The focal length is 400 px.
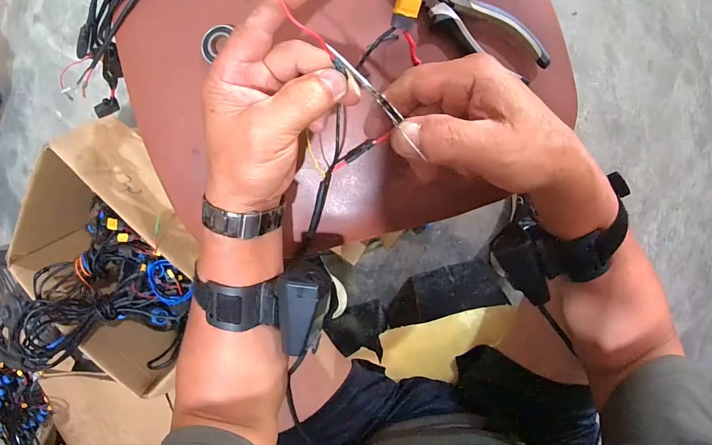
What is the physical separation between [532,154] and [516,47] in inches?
4.84

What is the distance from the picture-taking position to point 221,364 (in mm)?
287

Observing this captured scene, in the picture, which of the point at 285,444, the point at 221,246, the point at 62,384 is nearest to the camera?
the point at 221,246

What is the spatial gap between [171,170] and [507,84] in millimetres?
278

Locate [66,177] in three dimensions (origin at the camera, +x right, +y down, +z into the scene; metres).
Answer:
(-0.573, -0.076, 0.628)

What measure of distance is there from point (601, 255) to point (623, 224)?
0.028m

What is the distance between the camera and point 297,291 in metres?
0.267

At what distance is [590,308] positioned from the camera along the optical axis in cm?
27.0

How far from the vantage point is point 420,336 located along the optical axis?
22.90 inches

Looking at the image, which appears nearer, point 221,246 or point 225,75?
point 225,75

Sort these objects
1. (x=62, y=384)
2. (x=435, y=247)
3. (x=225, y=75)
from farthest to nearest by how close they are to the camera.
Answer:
(x=62, y=384), (x=435, y=247), (x=225, y=75)

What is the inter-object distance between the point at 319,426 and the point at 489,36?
0.422 meters

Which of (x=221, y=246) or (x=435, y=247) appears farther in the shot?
(x=435, y=247)

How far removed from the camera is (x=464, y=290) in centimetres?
72.0

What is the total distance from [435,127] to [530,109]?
60 mm

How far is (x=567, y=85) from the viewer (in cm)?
28.5

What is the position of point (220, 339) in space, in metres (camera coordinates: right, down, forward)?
(-0.102, 0.092, 0.282)

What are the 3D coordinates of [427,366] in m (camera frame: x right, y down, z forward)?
(0.109, 0.212, 0.548)

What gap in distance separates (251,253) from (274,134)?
0.306ft

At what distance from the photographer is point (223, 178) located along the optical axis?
0.744 ft

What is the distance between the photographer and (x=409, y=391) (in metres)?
0.499

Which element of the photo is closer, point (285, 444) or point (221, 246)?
point (221, 246)

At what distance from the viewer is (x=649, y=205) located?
0.779m
